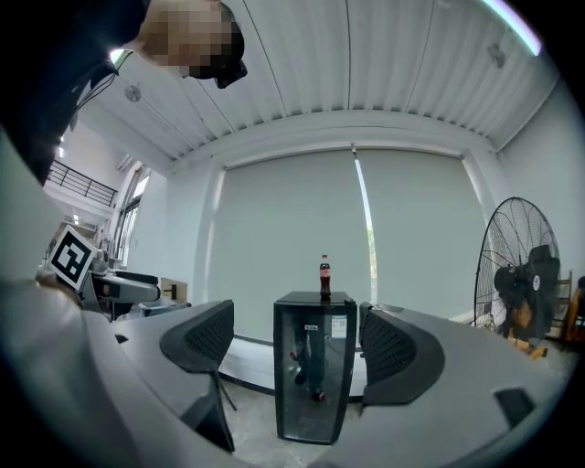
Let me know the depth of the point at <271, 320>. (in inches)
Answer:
45.4 in.
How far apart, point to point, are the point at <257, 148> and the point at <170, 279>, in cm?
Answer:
Best guess: 186.8 cm.
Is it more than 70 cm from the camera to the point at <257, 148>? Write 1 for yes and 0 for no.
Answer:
1
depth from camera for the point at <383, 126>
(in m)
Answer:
It's 1.128 m away.
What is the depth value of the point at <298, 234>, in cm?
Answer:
Around 127.4 cm.
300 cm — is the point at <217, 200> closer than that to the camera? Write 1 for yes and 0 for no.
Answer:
1
